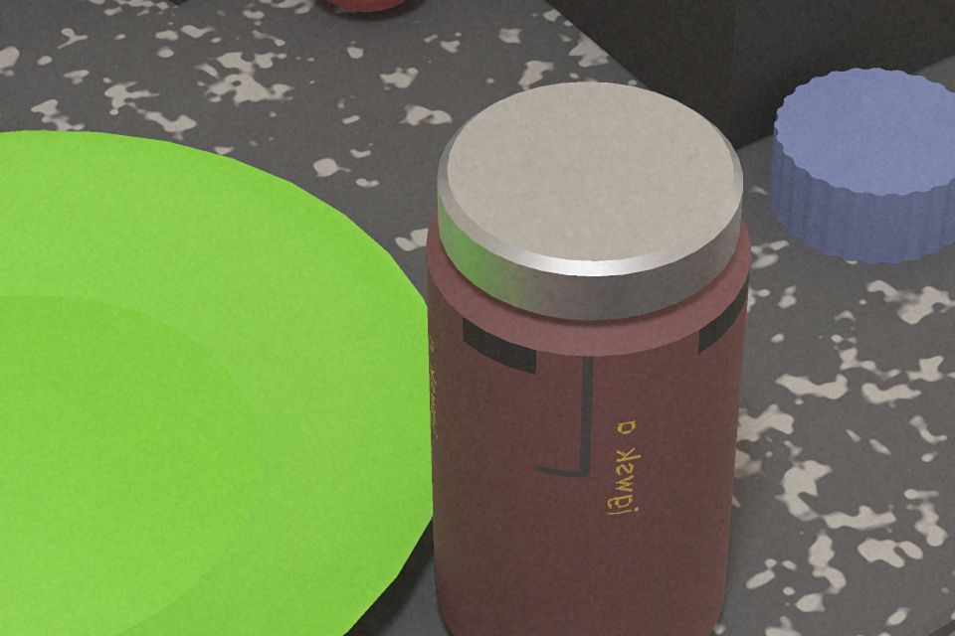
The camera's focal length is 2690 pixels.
By my estimate, the cap at (866, 165) is 68.6 centimetres from the camera.
The distance of the jar at (585, 365) from the cap at (866, 165) is about 19.5 centimetres.
In the comparison between point (113, 423) and the jar at (585, 365), the closer to the camera is the jar at (585, 365).
The depth of point (142, 329) is 67.0 centimetres.
The depth of point (642, 352) is 51.5 centimetres.
Depth comparison of point (522, 358) and point (308, 361): the farther is point (308, 361).
The estimated depth of point (396, 23) from the camera is 77.3 centimetres.
The depth of point (718, 107) is 72.0 centimetres.
